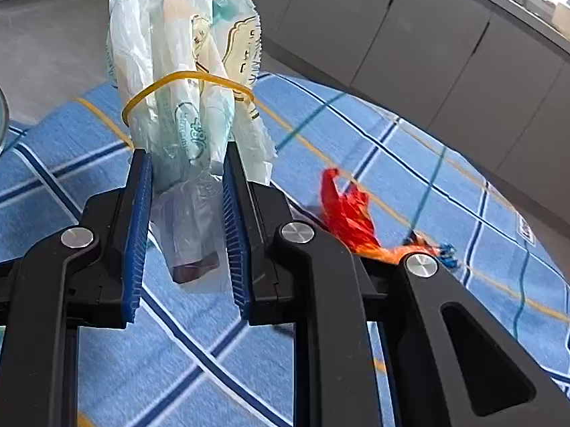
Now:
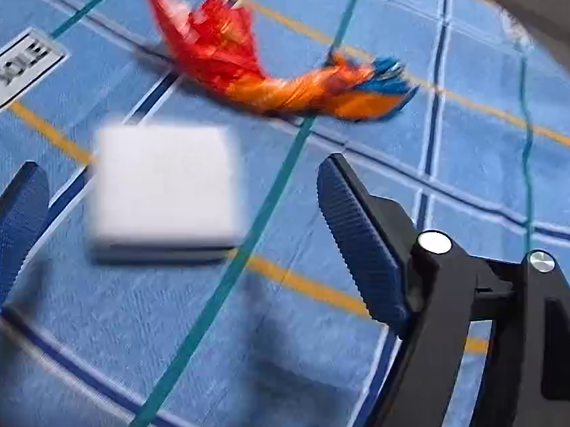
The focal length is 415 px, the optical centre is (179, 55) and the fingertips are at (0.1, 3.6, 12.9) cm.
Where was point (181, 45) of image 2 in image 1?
[336, 216]
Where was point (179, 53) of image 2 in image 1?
[331, 220]
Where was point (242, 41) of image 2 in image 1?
[369, 219]
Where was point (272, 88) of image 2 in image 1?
[382, 253]
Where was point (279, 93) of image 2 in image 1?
[386, 257]
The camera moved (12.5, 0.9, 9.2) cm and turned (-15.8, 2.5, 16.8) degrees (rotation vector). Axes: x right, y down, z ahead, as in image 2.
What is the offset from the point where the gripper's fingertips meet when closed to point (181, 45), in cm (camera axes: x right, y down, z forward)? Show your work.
Match in image 1: (336, 216)
Lens distortion: too large to triangulate
Estimated depth ≈ 21.6 cm
Right of the camera = (x - centre x) * depth / focal length = (181 - 179) * 21.6 / 415 = 0.1 cm
Down from the camera = (y - centre y) * depth / focal length = (45 - 55) * 21.6 / 415 = -0.5 cm
Offset = (right, down, depth) - fingertips = (0.1, -0.5, 21.6) - (0.1, 3.6, 12.9) = (0.0, -4.1, 8.7) cm
If I closed now, would that point be between the fingertips? no
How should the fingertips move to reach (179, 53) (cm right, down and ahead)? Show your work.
Match in image 1: (331, 220)
Lens distortion: too large to triangulate
Estimated depth ≈ 21.9 cm
Right of the camera = (x - centre x) * depth / focal length = (179 - 179) * 21.9 / 415 = 0.0 cm
Down from the camera = (y - centre y) * depth / focal length = (53 - 55) * 21.9 / 415 = -0.1 cm
Offset = (right, down, depth) - fingertips = (0.0, -0.1, 21.9) - (0.1, 3.6, 12.9) = (-0.1, -3.7, 9.0) cm
If I closed now, would that point be between the fingertips? no
